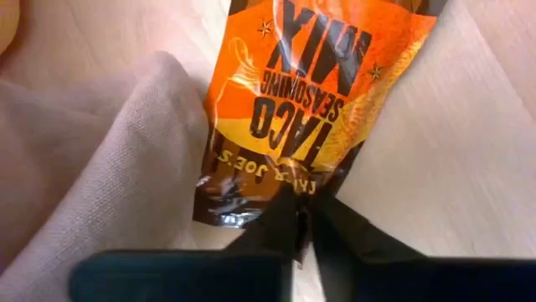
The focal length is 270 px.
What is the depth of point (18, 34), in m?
0.11
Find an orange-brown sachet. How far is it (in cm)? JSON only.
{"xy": [326, 100], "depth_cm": 9.6}
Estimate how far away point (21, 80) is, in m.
0.11
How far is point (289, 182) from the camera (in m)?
0.10
